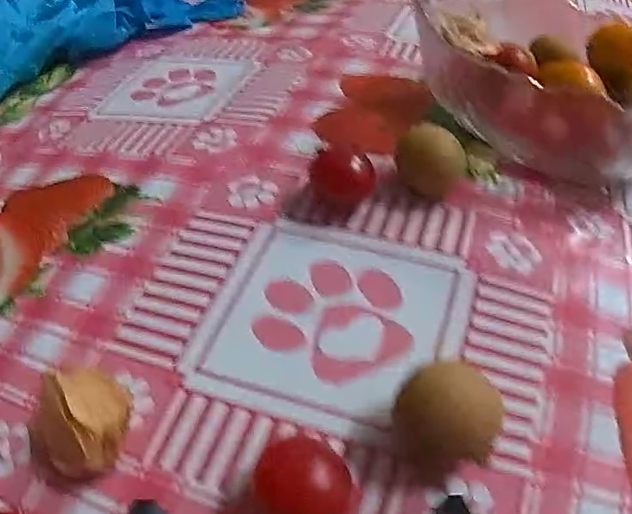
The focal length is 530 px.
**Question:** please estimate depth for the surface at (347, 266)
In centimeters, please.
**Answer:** 17cm

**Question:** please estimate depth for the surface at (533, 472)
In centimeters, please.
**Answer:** 12cm

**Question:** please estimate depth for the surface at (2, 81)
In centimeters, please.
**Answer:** 28cm

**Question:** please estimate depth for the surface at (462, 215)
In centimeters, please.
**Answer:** 19cm

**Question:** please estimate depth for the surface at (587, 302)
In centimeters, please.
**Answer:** 16cm

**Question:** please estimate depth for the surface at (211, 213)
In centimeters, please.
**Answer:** 19cm

